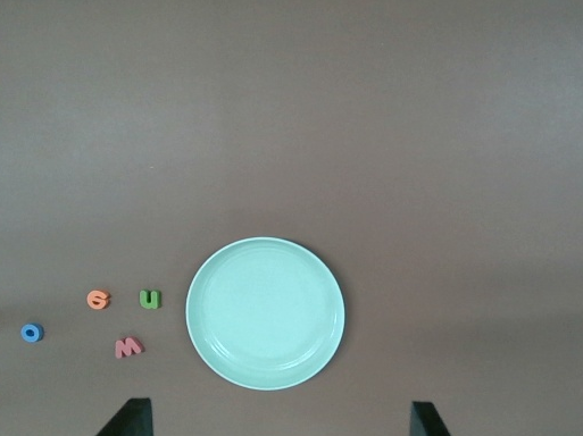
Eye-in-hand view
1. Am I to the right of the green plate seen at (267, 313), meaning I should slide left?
Yes.
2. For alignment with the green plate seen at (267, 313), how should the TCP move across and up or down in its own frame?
Left by 0.045 metres and down by 0.067 metres.
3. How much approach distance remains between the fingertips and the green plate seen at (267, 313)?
Approximately 0.399 metres.
